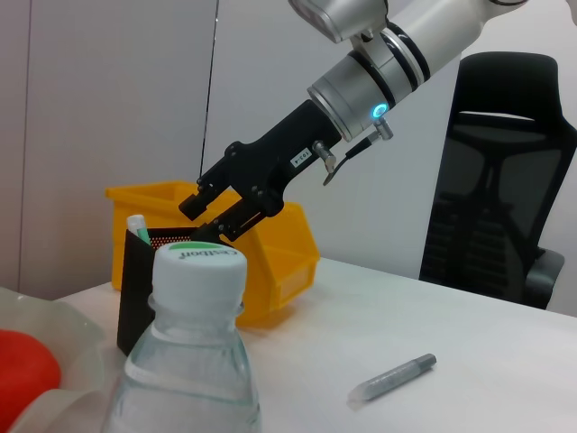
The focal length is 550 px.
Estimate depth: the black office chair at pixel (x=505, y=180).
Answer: 67.9 in
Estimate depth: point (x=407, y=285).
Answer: 31.8 in
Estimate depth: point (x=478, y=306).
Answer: 29.8 in
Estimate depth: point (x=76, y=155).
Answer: 25.5 in
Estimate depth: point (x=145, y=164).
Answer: 31.1 in
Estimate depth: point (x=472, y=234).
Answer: 67.2 in
